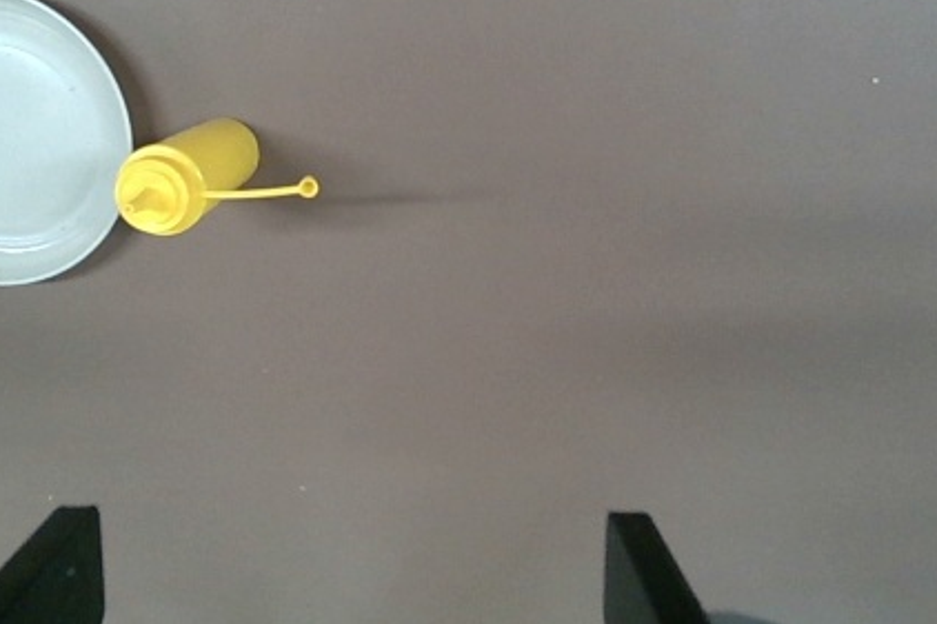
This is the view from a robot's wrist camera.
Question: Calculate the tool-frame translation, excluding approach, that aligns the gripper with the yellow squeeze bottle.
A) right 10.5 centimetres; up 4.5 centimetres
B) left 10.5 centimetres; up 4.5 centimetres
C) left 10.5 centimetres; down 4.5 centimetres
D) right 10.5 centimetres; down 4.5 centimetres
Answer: B

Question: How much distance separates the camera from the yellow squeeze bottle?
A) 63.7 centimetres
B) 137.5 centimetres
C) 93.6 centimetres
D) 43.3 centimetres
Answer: D

